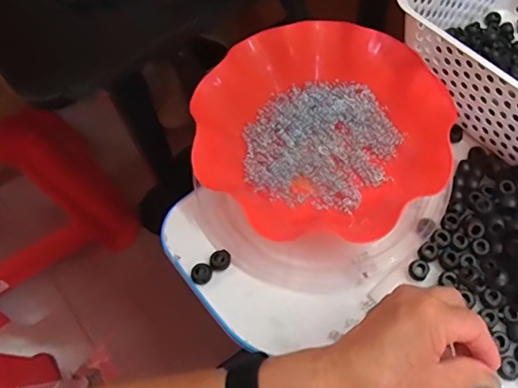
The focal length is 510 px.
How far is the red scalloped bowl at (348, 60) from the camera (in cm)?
47.4
